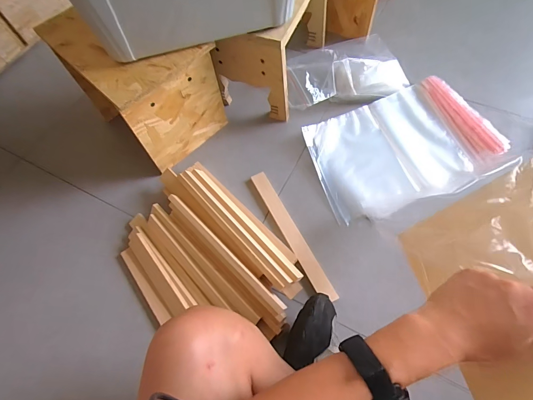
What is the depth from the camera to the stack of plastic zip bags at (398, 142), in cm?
68.5
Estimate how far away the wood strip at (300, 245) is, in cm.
62.1
